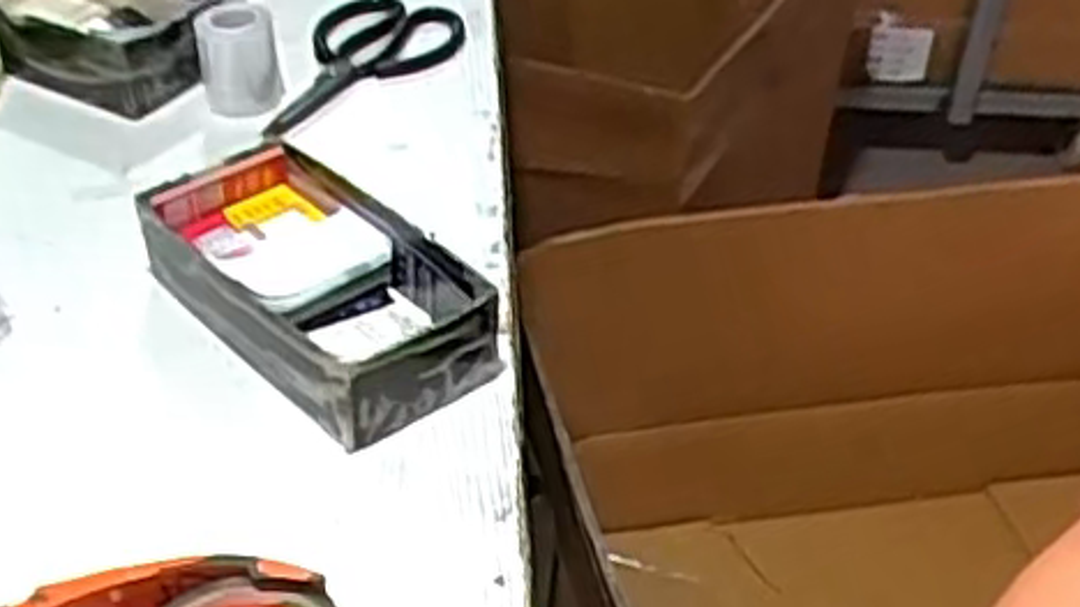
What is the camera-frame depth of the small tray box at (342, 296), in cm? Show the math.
Opposite edges: (193, 172), (455, 402)
Real size parallel to the image plane ~ 19.7 cm
Size in pixels = sqrt((455 - 193)**2 + (402 - 172)**2) = 349 px
Focal length ~ 1340 px
Distance from the camera = focal length * real size / size in pixels = 1340 * 19.7 / 349 = 75.6 cm
